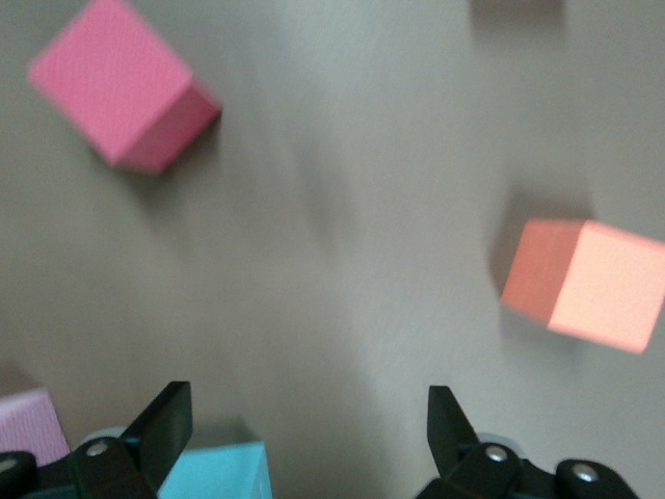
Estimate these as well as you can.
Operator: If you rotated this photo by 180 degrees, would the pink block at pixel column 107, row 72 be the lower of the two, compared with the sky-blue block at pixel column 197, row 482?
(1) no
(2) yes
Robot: 2
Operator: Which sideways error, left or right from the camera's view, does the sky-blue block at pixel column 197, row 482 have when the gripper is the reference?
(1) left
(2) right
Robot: 1
